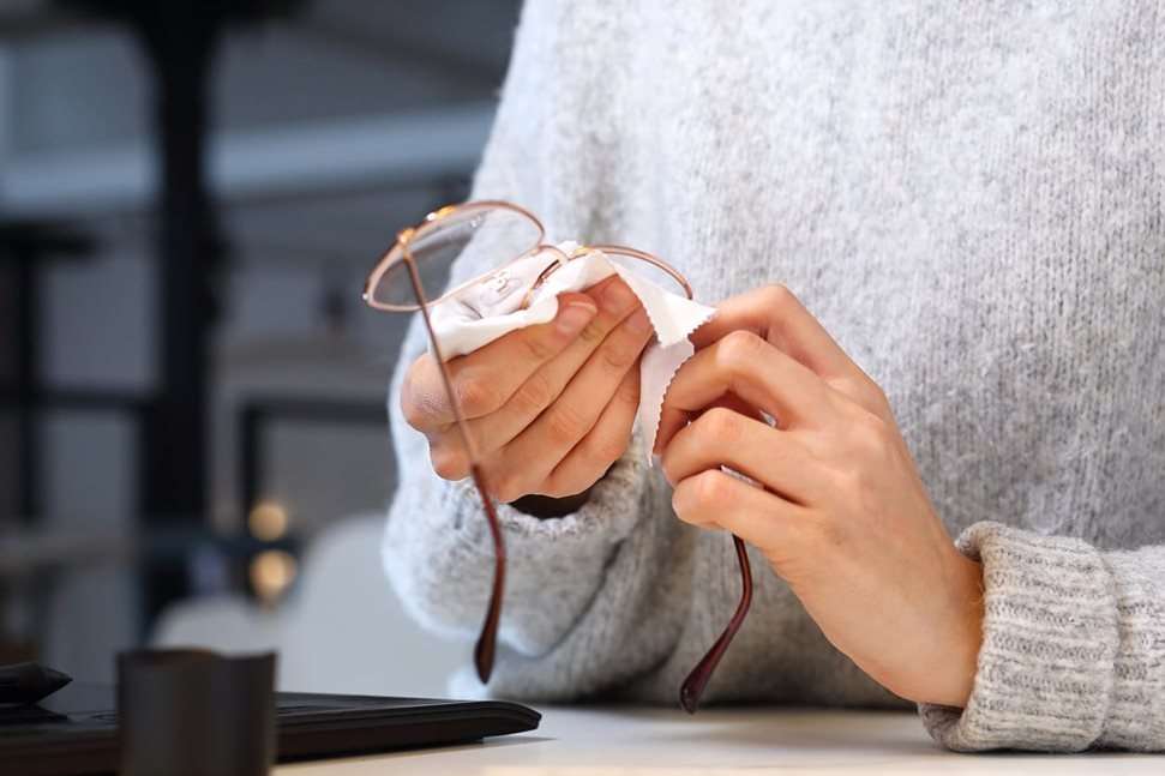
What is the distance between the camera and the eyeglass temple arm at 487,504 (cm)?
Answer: 66.6 cm
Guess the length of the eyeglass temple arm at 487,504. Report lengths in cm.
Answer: 13.1 cm
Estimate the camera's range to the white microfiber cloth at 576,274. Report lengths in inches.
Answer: 27.2 in
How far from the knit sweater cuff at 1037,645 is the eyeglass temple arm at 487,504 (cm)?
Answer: 17.8 cm
